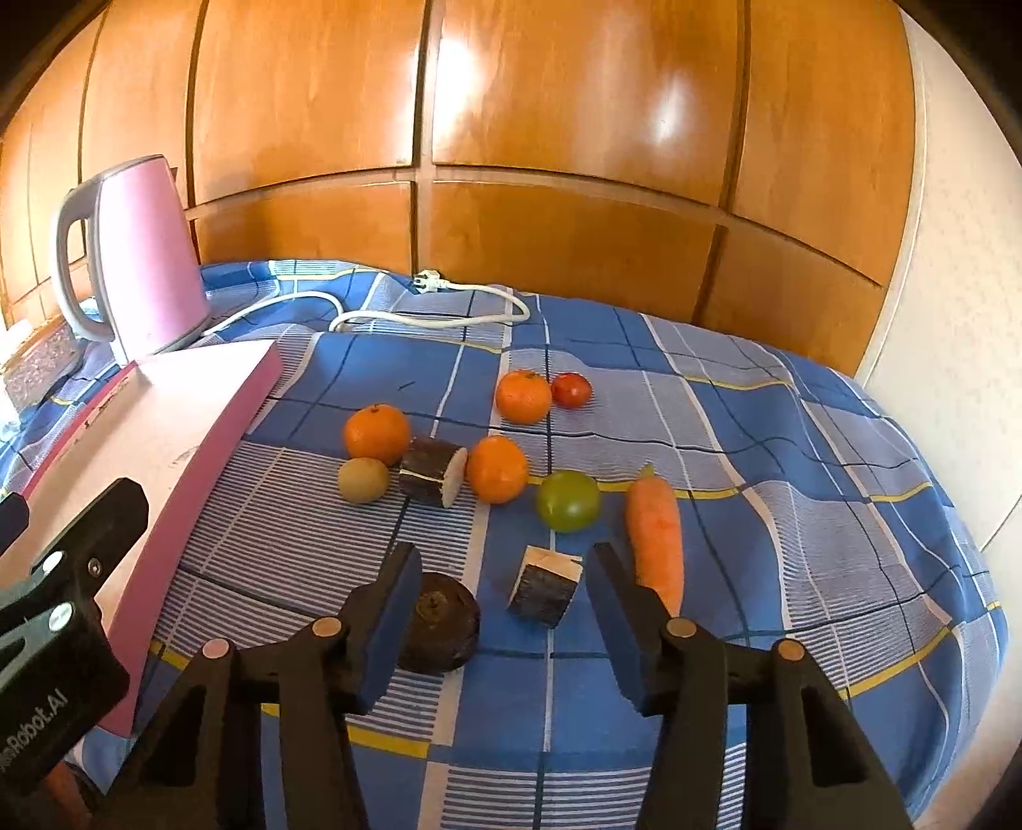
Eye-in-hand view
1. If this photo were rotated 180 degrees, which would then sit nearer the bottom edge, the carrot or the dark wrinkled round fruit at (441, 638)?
The carrot.
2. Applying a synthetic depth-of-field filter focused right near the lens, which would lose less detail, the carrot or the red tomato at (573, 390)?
The carrot.
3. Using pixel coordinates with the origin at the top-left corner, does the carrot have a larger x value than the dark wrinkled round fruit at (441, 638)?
Yes.
